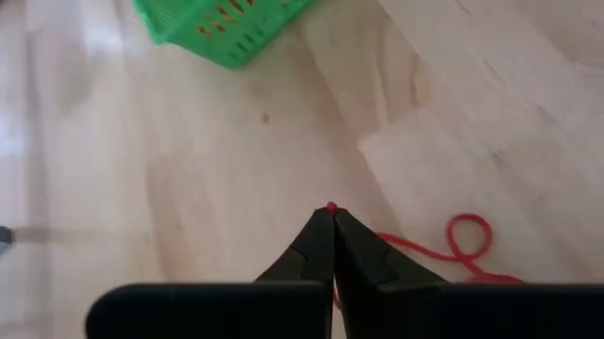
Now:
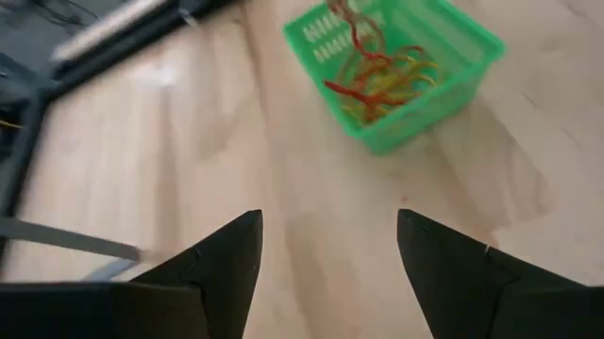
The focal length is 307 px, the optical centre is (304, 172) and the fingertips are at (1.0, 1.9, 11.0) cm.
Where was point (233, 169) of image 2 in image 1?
[95, 119]
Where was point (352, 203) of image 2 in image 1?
[212, 133]
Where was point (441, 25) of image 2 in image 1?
out of view
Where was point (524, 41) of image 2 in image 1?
out of view
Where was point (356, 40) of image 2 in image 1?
out of view
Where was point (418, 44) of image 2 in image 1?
out of view
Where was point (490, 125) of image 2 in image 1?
[362, 3]
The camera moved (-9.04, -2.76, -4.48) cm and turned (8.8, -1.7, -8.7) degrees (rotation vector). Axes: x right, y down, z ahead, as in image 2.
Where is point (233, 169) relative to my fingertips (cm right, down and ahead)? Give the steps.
In image 1: (95, 119)
Lens distortion: small
Without the rotation = (95, 119) rotated by (-8.8, 1.7, 8.7) degrees = (119, 138)
Shift in x = 119 - 233 = -114 px
Pixels from centre = 119 - 304 = -185 px
Depth = (focal length * move right - pixels from centre * move ahead) / shift = (307 * (-9.04) - (-185) * (-4.48)) / (-114) = (-2775.28 - 828.8) / (-114) = -3604.08 / (-114) = 31.6 cm
Right of the camera = (x - centre x) * depth / focal length = (233 - 304) * 31.6 / 307 = -7.3 cm
Down from the camera = (y - centre y) * depth / focal length = (169 - 172) * 31.6 / 307 = -0.3 cm
From the fingertips = (right, down, depth) - fingertips = (-7.3, -0.3, 31.6) - (1.0, 1.9, 11.0) = (-8.3, -2.2, 20.6) cm
Between the fingers? no
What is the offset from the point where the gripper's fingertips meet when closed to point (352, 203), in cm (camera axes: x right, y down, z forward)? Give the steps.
In image 1: (212, 133)
Lens distortion: small
Without the rotation = (212, 133) rotated by (-8.8, 1.7, 8.7) degrees = (226, 168)
Shift in x = 226 - 352 = -126 px
Pixels from centre = 226 - 304 = -78 px
Depth = (focal length * move right - pixels from centre * move ahead) / shift = (307 * (-9.04) - (-78) * (-4.48)) / (-126) = (-2775.28 - 349.44) / (-126) = -3124.72 / (-126) = 24.8 cm
Right of the camera = (x - centre x) * depth / focal length = (352 - 304) * 24.8 / 307 = 3.9 cm
Down from the camera = (y - centre y) * depth / focal length = (203 - 172) * 24.8 / 307 = 2.5 cm
From the fingertips = (right, down, depth) - fingertips = (3.9, 2.5, 24.8) - (1.0, 1.9, 11.0) = (2.9, 0.6, 13.8) cm
Between the fingers? no
